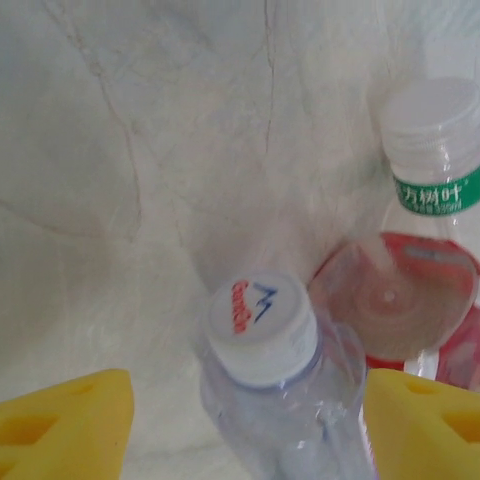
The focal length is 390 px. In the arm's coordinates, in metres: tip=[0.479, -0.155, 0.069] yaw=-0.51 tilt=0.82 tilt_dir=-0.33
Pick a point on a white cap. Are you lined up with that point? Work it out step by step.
White cap: pixel (261, 324)
Going straight down, the gripper lands at: (143, 324)
Offset right in the picture ≈ 0.016 m
Offset up in the picture ≈ 0.007 m
Picture right, in the arm's axes = (cos(yaw), sin(yaw)) = (cos(-0.51), sin(-0.51)) = (0.873, -0.488)
Picture up, in the arm's axes = (-sin(yaw), cos(yaw)) = (0.488, 0.873)
Move = offset right · picture right + offset up · picture up = 0.016 · (0.873, -0.488) + 0.007 · (0.488, 0.873) = (0.017, -0.002) m
Target = tip + move = (0.479, -0.155) + (0.017, -0.002) = (0.496, -0.157) m
Length of the move = √(0.017² + (-0.002)²) = 0.017 m
Lined up (within 0.02 m)? 0.017 < 0.02, so yes
